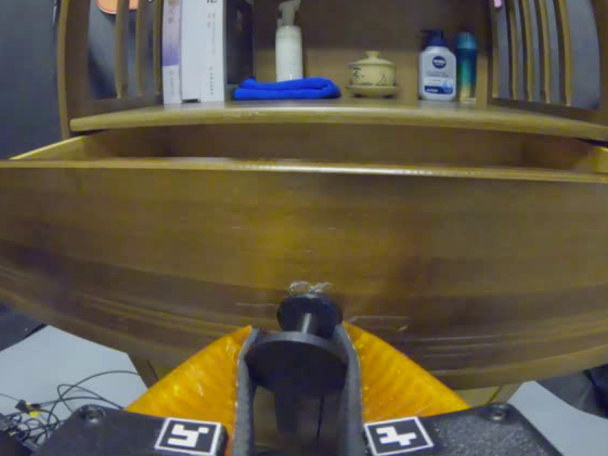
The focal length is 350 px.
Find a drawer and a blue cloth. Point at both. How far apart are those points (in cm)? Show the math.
Drawer: at (512, 249), depth ≈ 12.8 cm
Blue cloth: at (309, 87), depth ≈ 45.0 cm
Gap across the image ≈ 20.6 cm
Depth gap = 45.0 − 12.8 = 32.2 cm
Straight-line distance = √(gap across the image² + depth gap²) = √(20.6² + 32.2²) = 38.2 cm
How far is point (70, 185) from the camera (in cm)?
13.9
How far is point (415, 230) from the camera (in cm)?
13.0
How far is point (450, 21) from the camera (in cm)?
50.2
